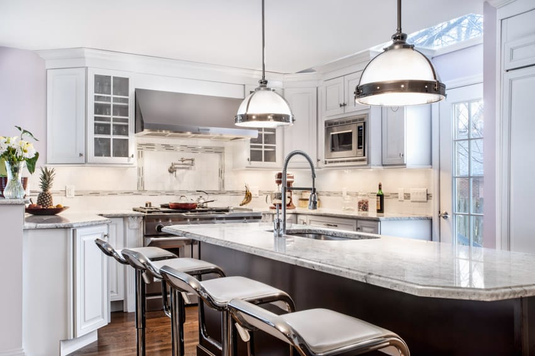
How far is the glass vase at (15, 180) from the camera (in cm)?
327.1
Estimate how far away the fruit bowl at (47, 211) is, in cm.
410.9
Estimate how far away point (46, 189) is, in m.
4.211
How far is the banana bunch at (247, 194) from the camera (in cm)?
565.2
